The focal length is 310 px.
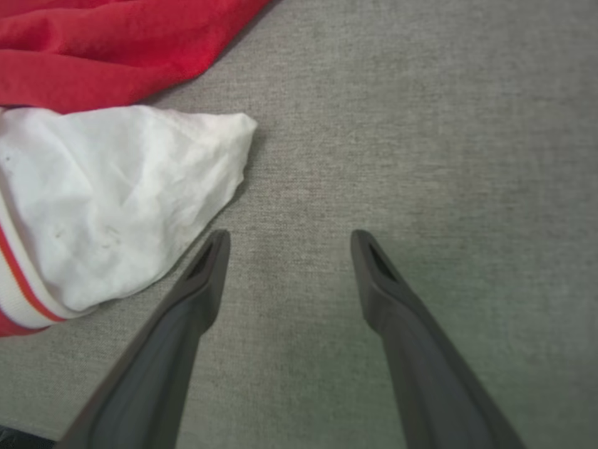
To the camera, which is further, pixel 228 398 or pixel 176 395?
pixel 228 398

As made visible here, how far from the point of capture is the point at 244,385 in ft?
0.418

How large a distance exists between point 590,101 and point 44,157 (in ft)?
0.711

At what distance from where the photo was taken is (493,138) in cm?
12.2

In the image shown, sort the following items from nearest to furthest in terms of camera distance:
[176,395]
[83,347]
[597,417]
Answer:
[176,395], [597,417], [83,347]

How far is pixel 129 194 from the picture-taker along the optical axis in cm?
11.7

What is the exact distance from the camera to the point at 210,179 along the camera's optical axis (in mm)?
122

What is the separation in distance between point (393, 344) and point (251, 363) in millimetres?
73

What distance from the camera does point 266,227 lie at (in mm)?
131

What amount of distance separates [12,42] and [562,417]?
0.270 meters

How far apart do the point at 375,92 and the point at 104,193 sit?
0.118 metres

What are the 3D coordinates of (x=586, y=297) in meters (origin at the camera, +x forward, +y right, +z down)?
(0.112, 0.106, 0.027)

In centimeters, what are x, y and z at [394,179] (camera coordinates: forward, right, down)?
(12.5, 3.9, -1.9)

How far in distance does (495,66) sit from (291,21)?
92mm

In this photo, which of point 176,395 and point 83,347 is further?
point 83,347

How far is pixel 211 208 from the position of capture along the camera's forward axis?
128 mm

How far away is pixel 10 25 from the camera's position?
0.391ft

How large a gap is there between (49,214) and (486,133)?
177 mm

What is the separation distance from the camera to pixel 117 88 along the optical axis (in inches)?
5.15

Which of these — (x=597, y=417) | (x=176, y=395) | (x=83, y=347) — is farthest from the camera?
(x=83, y=347)

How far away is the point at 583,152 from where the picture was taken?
0.380 ft

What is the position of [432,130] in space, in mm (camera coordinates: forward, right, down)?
(125, 54, -38)
